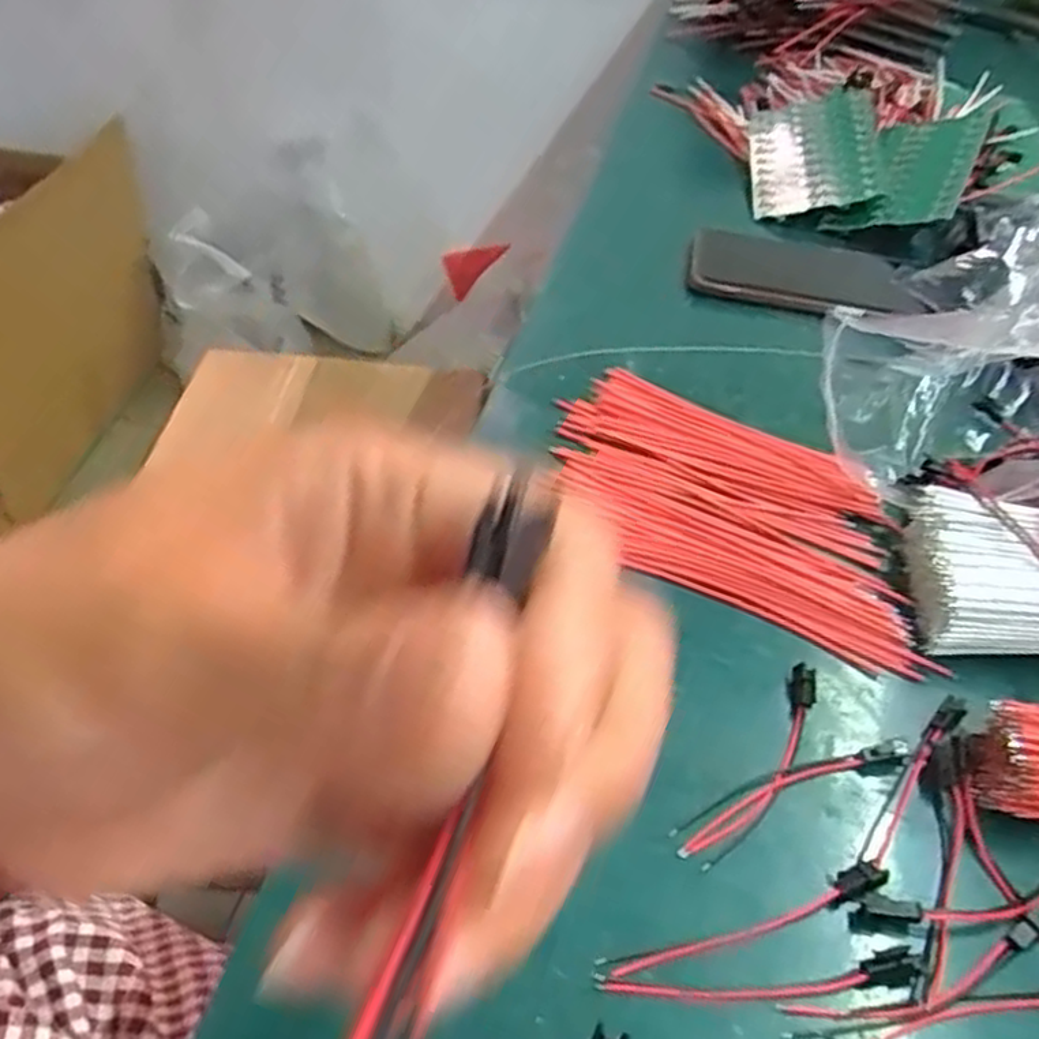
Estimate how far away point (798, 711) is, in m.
0.341
